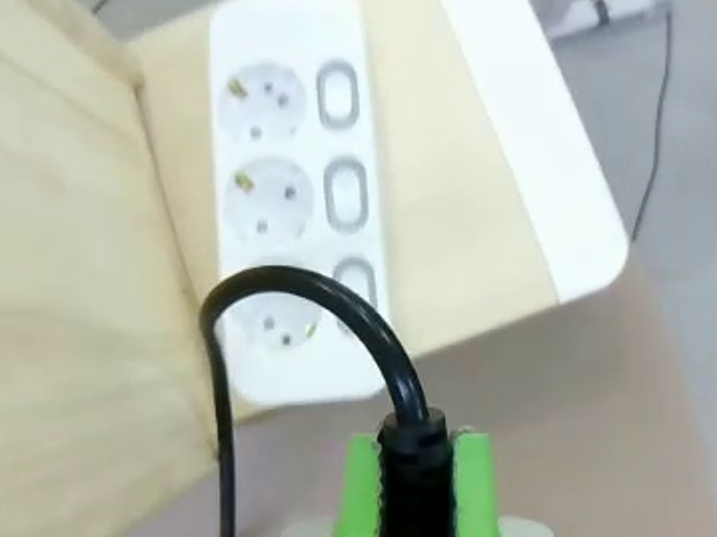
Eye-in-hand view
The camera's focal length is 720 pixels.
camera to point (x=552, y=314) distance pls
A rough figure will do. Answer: approx. 38 centimeters
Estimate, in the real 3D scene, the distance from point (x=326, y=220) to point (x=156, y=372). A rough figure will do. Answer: approx. 9 centimeters
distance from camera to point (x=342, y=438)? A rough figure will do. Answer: approx. 38 centimeters
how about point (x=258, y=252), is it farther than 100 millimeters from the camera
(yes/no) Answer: yes
